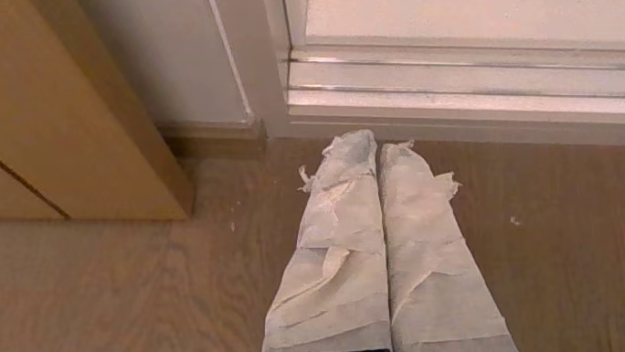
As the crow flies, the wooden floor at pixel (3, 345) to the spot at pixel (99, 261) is 14.8 cm.
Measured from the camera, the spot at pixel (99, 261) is 75.5 cm away.
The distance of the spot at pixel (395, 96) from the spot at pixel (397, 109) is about 1.7 cm.
